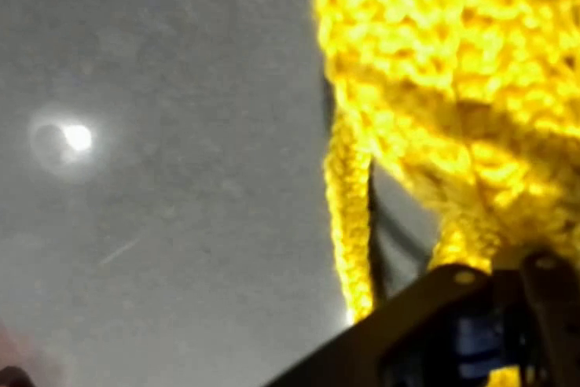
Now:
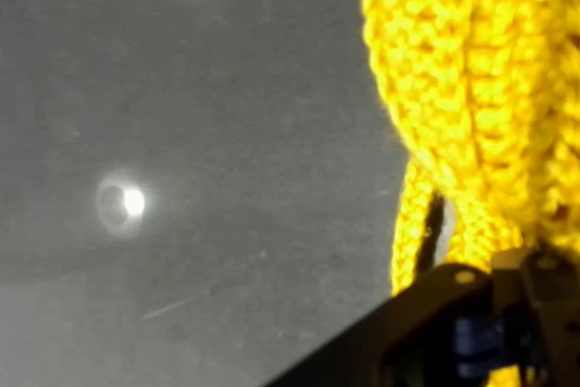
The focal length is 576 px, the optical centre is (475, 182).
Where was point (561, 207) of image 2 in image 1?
moved
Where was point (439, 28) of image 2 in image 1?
moved
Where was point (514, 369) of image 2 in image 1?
moved
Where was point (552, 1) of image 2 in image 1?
moved
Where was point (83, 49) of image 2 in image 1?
out of view
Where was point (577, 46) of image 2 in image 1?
moved
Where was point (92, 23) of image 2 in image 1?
out of view
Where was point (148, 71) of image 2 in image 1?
out of view
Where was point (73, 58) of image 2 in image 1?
out of view
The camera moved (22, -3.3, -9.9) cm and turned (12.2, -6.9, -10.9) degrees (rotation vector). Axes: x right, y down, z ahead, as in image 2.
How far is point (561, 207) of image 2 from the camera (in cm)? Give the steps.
In image 1: it moved, so can't triangulate
Depth: about 12.7 cm
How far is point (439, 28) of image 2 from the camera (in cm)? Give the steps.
In image 1: it moved, so can't triangulate
Depth: about 12.2 cm
